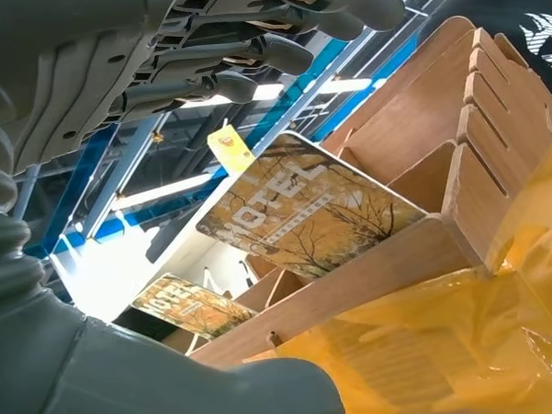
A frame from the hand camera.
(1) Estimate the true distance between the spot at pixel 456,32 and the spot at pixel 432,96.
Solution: 31 millimeters.
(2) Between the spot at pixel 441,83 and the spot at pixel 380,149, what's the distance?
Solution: 44 millimeters.
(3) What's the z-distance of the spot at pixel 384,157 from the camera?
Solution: 208 millimeters.
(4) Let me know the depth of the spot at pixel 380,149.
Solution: 208 millimeters.
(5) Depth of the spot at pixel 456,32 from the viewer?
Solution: 179 millimeters.
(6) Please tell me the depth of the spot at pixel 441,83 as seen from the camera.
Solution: 182 millimeters.
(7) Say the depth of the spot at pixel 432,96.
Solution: 186 millimeters.
